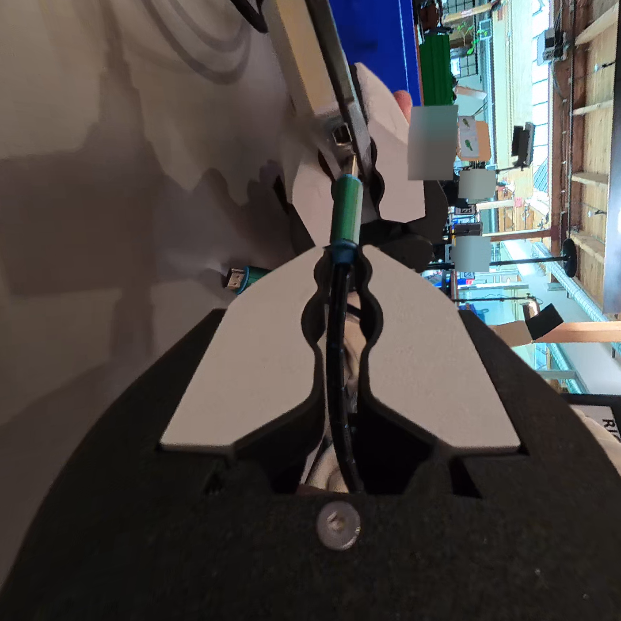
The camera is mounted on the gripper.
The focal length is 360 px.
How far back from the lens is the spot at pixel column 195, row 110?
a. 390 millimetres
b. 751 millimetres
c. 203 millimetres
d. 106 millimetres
c.
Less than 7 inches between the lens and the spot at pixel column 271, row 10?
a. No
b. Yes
b.
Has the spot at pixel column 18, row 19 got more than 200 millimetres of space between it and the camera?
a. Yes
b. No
b.
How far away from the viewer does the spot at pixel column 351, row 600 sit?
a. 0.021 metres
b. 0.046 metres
b.
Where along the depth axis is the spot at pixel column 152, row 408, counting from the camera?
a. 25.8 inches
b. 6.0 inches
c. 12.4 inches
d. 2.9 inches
d.
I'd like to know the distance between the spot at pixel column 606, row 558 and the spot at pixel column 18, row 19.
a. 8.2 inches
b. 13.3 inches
a.
